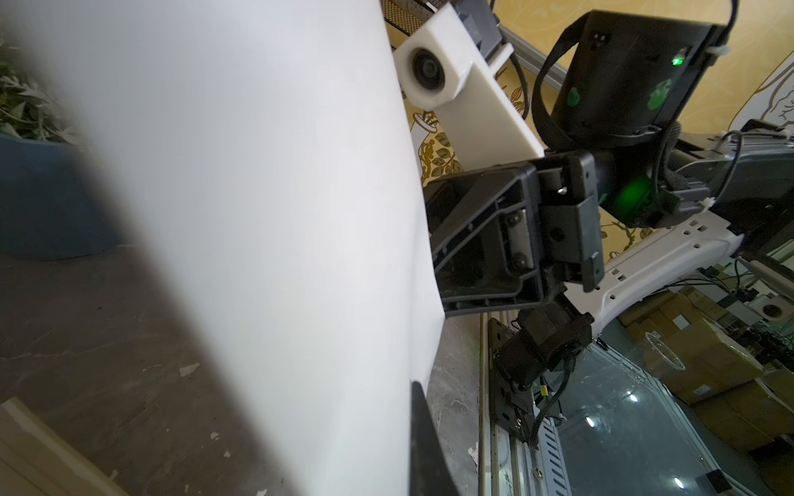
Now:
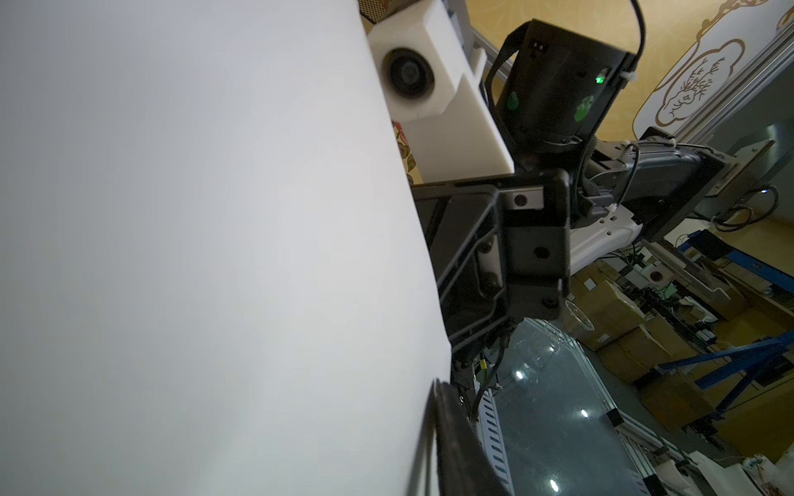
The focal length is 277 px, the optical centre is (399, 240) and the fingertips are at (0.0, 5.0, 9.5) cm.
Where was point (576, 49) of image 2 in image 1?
[644, 33]
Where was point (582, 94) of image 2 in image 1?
[656, 79]
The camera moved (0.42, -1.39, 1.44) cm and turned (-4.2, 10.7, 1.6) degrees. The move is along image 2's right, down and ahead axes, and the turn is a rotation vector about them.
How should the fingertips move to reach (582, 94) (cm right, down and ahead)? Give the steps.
Same point in image 1: (656, 79)
Lens distortion: small, but non-square pixels can throw off triangulation
Estimated depth ≈ 14.8 cm
Right of the camera ≈ 9.8 cm
Down from the camera ≈ -7.3 cm
Offset = (right, down, depth) - fingertips = (9.8, -7.3, 14.8) - (0.0, 5.0, 9.5) = (9.8, -12.3, 5.3) cm
Is that point where the fingertips would close? no
